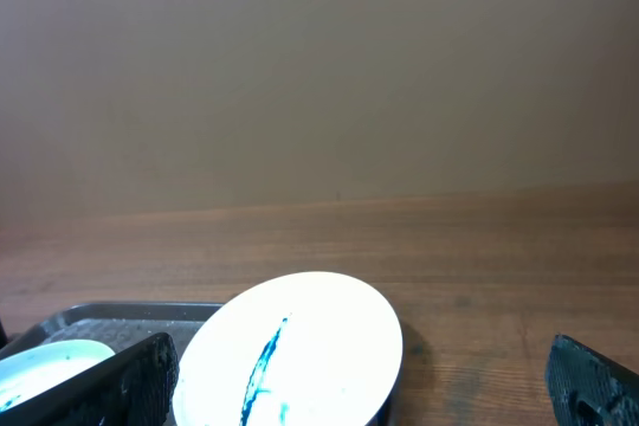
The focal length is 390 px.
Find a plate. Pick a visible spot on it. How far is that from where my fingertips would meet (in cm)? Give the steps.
Where the fingertips would meet: pixel (361, 352), depth ≈ 9.5 cm
Plate: pixel (292, 356), depth ≈ 33.9 cm
Ahead = object depth − fingertip depth = 33.9 − 9.5 = 24.4 cm
Right of the fingertips ≈ -6.1 cm
Down from the fingertips ≈ 9.4 cm
Straight-line distance = √(ahead² + right² + down²) = √(24.4² + (-6.1)² + 9.4²) = 26.9 cm
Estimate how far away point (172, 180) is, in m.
0.688
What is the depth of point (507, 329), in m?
0.344
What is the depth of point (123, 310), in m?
0.431
